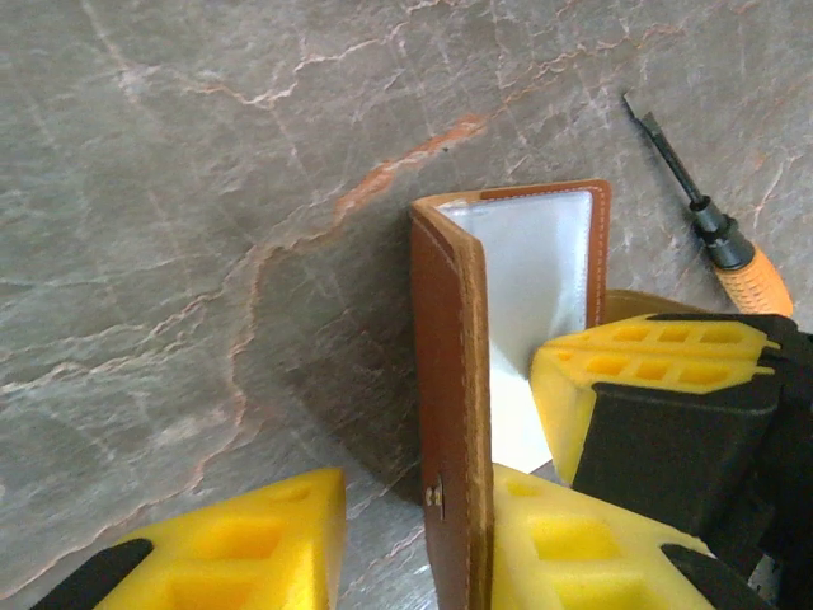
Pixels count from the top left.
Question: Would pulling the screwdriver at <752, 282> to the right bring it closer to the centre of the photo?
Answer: no

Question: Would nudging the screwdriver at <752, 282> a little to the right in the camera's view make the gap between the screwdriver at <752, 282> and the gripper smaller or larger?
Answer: larger

